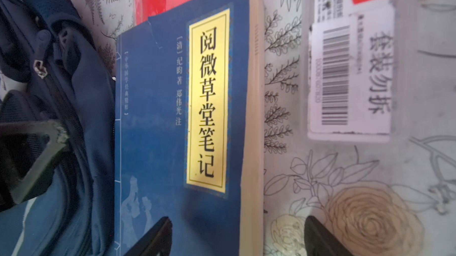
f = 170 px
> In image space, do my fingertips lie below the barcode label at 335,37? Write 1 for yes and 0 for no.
1.
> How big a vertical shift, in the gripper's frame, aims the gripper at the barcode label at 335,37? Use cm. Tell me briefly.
Estimate: 8.8 centimeters up.
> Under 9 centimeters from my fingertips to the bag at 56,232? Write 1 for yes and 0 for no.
0
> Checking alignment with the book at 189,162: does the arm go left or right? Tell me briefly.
Easy: left.
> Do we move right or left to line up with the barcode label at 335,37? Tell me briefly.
Confirmed: right.
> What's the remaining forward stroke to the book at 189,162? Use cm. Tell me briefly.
Approximately 2.1 centimeters.
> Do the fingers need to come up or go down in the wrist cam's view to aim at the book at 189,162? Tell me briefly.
The gripper should go up.
